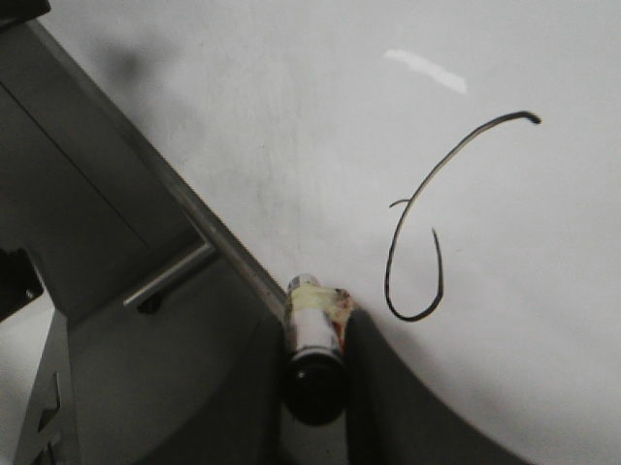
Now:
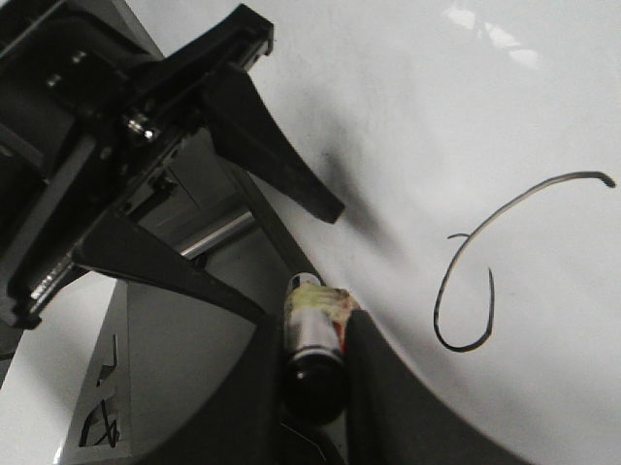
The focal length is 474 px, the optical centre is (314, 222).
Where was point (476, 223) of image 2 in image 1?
[415, 186]
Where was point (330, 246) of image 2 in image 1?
[275, 239]
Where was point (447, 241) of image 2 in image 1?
[390, 210]
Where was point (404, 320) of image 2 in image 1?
[356, 300]
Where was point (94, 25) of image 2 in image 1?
moved
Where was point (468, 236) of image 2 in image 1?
[408, 201]
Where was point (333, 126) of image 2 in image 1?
[267, 116]
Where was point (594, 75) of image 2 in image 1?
[508, 19]
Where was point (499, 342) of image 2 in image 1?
[451, 302]
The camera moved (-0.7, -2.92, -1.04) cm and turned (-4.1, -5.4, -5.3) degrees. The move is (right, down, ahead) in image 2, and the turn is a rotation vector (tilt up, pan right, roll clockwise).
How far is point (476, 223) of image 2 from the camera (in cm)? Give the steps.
Same point in image 1: (415, 186)
Lens distortion: small
Without the rotation = (415, 186) rotated by (4.1, 5.4, 5.3) degrees = (468, 162)
Parallax in y = 162 − 223 = -61 px
Pixels from centre = 162 − 222 = -60 px
Depth = (focal length × move down − pixels from centre × move ahead) / parallax = (474 × (-2.92) − (-60) × (-1.04)) / (-61) = (-1384.08 − 62.4) / (-61) = -1446.48 / (-61) = 23.7 cm
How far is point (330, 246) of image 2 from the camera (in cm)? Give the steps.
Same point in image 1: (275, 239)
Lens distortion: small
Without the rotation = (275, 239) rotated by (4.1, 5.4, 5.3) degrees = (320, 203)
Parallax in y = 203 − 246 = -43 px
Pixels from centre = 203 − 222 = -19 px
Depth = (focal length × move down − pixels from centre × move ahead) / parallax = (474 × (-2.92) − (-19) × (-1.04)) / (-43) = (-1384.08 − 19.76) / (-43) = -1403.84 / (-43) = 32.6 cm
